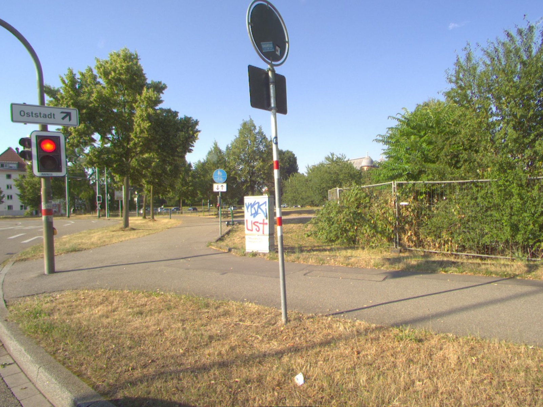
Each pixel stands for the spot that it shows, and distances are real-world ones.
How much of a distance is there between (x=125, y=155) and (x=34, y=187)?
46348 mm

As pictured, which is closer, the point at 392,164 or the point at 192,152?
the point at 392,164

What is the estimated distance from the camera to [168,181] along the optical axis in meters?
28.4

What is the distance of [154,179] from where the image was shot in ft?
90.2

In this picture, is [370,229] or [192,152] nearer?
[370,229]

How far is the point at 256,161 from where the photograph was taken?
99.6ft

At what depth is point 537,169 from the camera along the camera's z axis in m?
7.62

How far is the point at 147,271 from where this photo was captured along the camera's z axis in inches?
298

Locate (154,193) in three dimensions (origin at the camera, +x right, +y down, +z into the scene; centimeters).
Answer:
(-1091, -89, 3183)

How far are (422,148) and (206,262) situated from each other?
6.94 meters

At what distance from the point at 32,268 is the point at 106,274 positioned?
276cm

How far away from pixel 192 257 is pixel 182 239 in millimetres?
4777

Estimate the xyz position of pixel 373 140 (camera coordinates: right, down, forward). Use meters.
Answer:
(3.73, -2.21, 12.00)

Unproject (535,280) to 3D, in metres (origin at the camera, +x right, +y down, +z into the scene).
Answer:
(4.35, 1.23, 5.27)

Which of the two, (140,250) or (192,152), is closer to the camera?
(140,250)

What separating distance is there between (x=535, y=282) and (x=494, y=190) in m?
3.07

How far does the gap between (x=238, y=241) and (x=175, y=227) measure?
945cm

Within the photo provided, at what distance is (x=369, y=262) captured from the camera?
283 inches

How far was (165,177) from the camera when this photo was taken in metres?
28.1

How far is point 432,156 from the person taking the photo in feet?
32.6

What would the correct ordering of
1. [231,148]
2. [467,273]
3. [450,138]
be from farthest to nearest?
1. [231,148]
2. [450,138]
3. [467,273]

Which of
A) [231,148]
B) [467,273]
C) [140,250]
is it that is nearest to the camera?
[467,273]

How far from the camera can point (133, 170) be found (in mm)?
22394
